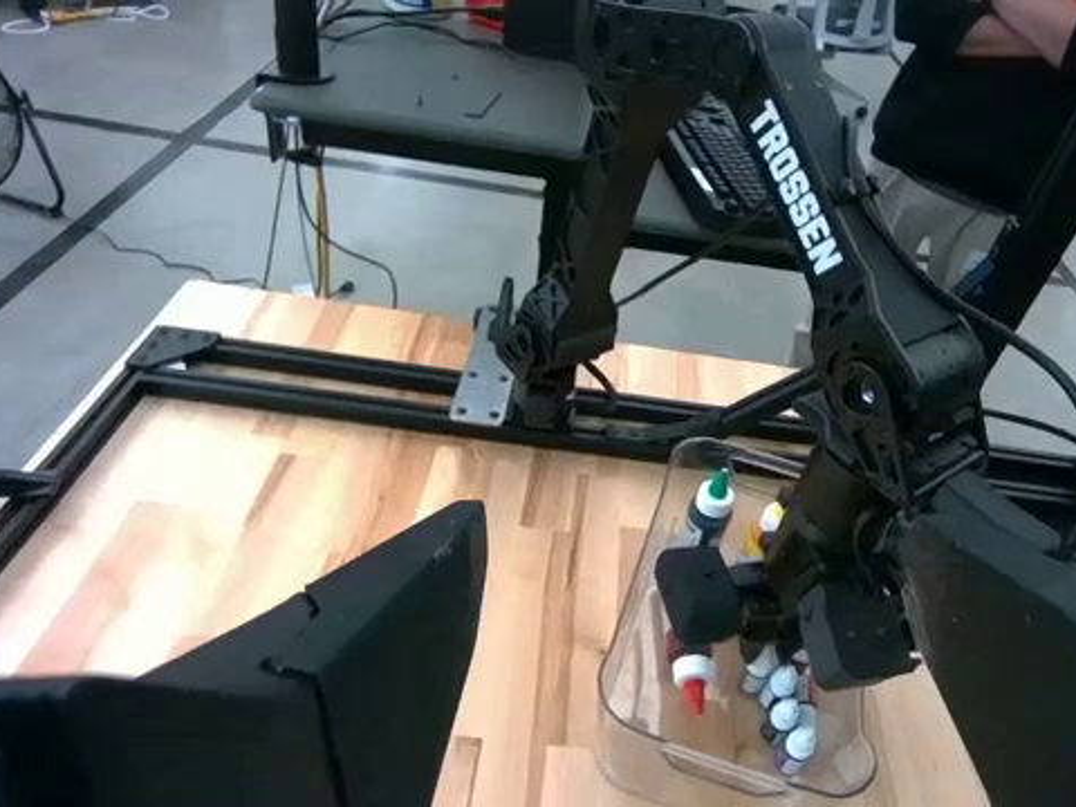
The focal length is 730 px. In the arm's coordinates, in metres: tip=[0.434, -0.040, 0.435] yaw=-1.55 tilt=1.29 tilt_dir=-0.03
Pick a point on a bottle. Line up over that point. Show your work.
Bottle: pixel (711, 505)
Spot straight below the gripper: below the image
Error right in the image: about 0.095 m
Error up in the image: about 0.317 m
Image right, in the arm's axes = (cos(yaw), sin(yaw)) = (cos(-1.55), sin(-1.55)) = (0.021, -1.000)
Image up, in the arm's axes = (-sin(yaw), cos(yaw)) = (1.000, 0.021)
Move = error right * image right + error up * image up = 0.095 * (0.021, -1.000) + 0.317 * (1.000, 0.021) = (0.319, -0.088) m
Goal = tip + move = (0.434, -0.040) + (0.319, -0.088) = (0.753, -0.128) m
Distance to move = sqrt(0.319^2 + (-0.088)^2) = 0.331 m
Already lined up (within 0.02 m)? 0.331 >= 0.02, so no
